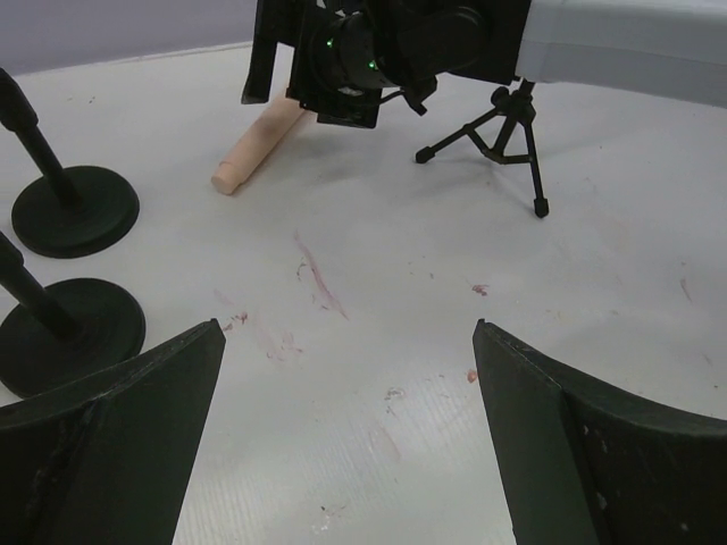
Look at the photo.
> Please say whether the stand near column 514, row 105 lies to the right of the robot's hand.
Yes
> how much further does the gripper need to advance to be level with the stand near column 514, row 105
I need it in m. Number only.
0.359
